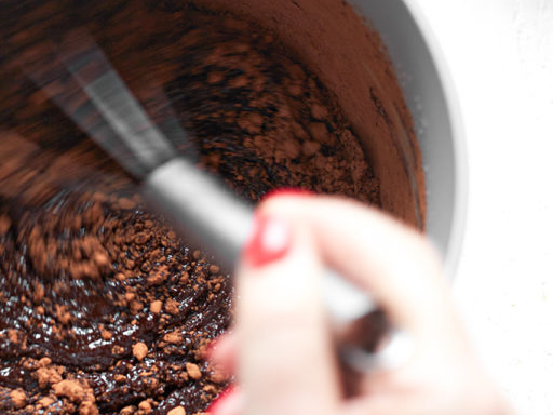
The whisk handle near (229,239) appears at a camera distance of 280 mm.
The Euclidean distance from the whisk handle near (229,239) to the whisk near (196,190) measures 29 mm.
As far as I can tell, the surface at (389,336) is 232 mm from the camera.
